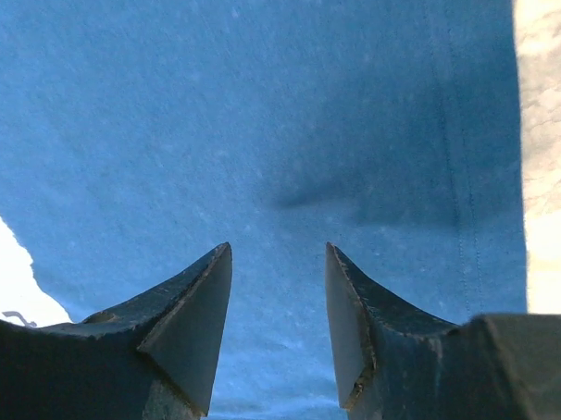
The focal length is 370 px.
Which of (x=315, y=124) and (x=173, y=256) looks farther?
(x=173, y=256)

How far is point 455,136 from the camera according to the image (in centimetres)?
13.9

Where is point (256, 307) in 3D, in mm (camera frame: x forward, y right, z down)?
(204, -13, 55)

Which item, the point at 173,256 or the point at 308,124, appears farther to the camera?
the point at 173,256

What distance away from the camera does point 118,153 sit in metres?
0.176

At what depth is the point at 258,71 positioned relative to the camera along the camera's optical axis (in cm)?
14.4

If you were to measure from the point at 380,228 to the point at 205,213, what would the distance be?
0.085m

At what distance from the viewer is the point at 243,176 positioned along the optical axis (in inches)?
6.59

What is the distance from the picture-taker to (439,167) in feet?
0.481

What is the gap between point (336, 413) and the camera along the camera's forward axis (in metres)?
0.229

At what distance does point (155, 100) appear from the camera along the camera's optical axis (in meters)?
0.159

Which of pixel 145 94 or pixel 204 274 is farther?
pixel 145 94

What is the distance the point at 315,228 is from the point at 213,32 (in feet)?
0.307

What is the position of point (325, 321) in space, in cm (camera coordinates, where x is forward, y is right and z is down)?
(19.7, 2.4, 6.1)

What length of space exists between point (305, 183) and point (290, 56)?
2.09 inches

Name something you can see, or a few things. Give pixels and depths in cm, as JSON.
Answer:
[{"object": "hem", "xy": [458, 175], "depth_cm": 14.6}]

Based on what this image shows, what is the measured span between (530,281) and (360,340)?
0.131m

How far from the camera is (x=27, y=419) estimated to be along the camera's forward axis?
4.2 cm
